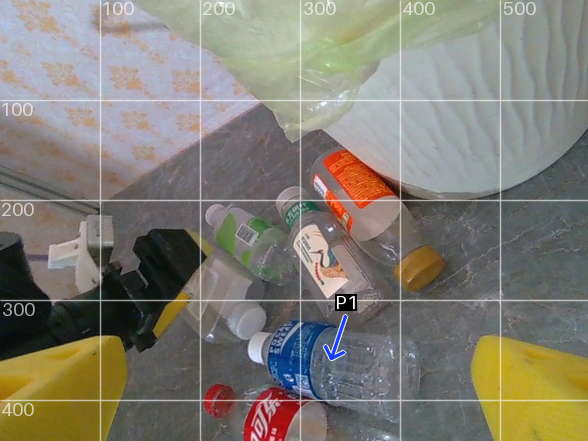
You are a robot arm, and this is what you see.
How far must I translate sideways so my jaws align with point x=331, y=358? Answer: Around 2.6 centimetres to the right.
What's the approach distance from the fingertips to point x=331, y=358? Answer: Point x=331, y=358: 13.7 centimetres.
